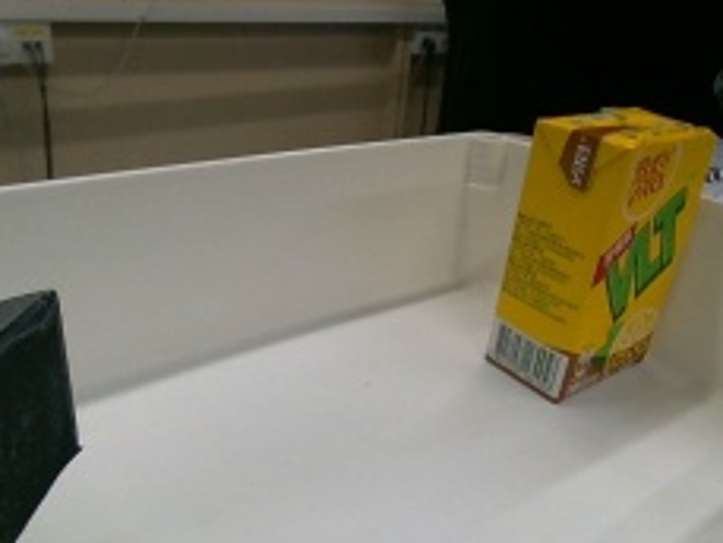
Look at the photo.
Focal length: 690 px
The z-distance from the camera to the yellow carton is 9.4 inches.
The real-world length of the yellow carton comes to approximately 4.8 inches.
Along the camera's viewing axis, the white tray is 9.5 inches out.
